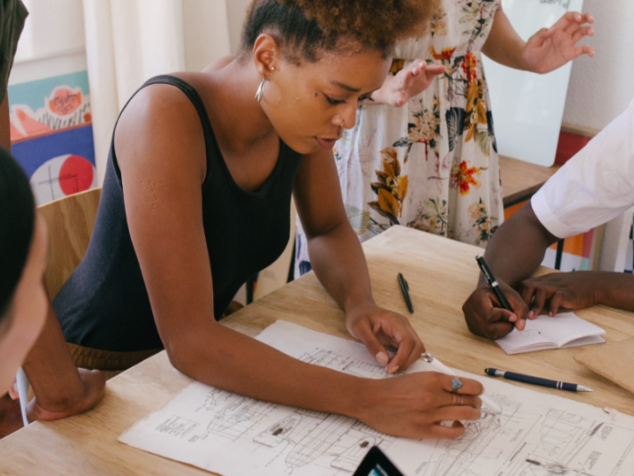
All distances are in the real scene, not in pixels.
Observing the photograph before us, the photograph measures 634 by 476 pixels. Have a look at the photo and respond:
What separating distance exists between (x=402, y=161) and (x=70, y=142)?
1.11m

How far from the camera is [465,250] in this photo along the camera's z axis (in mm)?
1489

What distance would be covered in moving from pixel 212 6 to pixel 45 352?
1.73 meters

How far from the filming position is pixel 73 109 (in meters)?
2.22

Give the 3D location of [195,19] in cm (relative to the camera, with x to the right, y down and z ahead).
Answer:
(-41, -75, 243)

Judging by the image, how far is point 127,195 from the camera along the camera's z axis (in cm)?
105

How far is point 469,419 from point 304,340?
323 millimetres

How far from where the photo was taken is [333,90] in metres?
1.08

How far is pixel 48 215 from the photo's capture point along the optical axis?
142 centimetres

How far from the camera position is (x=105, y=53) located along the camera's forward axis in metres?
2.14

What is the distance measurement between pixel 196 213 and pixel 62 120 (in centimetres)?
132

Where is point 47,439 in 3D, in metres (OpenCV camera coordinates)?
(-0.34, 0.25, 0.90)

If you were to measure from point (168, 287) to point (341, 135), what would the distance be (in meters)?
0.40

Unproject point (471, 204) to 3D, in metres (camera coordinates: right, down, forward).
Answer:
(0.42, -0.09, 1.89)

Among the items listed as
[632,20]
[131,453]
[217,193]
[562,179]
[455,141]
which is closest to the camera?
[131,453]

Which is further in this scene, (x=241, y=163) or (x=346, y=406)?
(x=241, y=163)

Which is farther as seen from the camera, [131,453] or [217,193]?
[217,193]

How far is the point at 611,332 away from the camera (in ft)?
3.91

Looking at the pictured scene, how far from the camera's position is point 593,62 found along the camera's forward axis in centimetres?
255

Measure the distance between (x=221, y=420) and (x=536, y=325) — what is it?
582 mm

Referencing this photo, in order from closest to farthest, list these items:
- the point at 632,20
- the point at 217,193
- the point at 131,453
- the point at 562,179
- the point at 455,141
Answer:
1. the point at 131,453
2. the point at 217,193
3. the point at 562,179
4. the point at 455,141
5. the point at 632,20

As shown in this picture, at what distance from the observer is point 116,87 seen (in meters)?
2.20
